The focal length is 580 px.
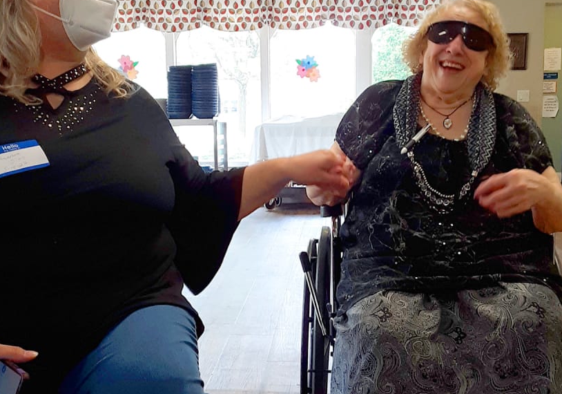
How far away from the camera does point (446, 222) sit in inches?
55.6

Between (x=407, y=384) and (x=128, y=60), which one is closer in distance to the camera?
(x=407, y=384)

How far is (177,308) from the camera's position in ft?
3.50

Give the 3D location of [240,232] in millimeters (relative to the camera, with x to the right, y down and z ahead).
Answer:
(-308, 271, 4438)

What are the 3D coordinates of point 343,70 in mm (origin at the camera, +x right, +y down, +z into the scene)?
(668, -1356, 6222)

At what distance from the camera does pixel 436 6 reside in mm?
1683

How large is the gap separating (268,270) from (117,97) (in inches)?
92.2

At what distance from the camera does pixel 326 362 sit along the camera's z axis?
163cm

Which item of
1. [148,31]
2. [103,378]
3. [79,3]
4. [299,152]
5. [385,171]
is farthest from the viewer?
[148,31]

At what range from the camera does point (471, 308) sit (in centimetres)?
126

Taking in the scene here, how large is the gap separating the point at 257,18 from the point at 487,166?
5.00 meters

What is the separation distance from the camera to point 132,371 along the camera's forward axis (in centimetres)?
91

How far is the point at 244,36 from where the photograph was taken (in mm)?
6243

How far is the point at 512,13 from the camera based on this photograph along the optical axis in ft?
19.4

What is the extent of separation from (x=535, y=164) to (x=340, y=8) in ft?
15.9

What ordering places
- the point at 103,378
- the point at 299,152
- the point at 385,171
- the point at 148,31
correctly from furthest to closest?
1. the point at 148,31
2. the point at 299,152
3. the point at 385,171
4. the point at 103,378

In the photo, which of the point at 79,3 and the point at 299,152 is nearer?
the point at 79,3

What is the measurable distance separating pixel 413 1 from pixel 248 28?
1710 millimetres

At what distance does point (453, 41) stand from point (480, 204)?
54 centimetres

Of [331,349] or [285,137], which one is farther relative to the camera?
[285,137]

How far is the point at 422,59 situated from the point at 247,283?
179 cm

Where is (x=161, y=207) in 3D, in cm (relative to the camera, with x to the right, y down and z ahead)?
(-22, 2, 110)

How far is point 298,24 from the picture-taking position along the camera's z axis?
19.8ft
